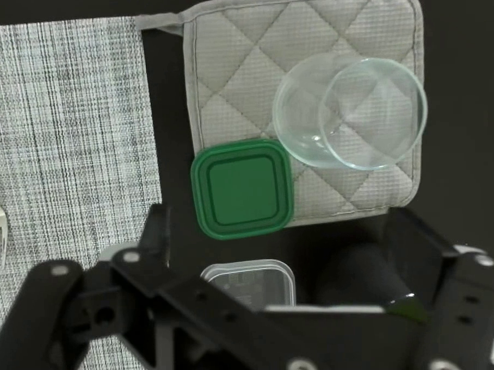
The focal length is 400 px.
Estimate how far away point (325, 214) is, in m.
0.37
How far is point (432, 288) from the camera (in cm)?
12.7
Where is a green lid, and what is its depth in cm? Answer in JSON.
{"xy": [241, 169], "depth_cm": 35.1}
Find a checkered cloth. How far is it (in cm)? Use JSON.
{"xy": [59, 70], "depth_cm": 33.4}
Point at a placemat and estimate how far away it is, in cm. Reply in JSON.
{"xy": [253, 33], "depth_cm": 33.3}
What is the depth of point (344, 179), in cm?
36.3
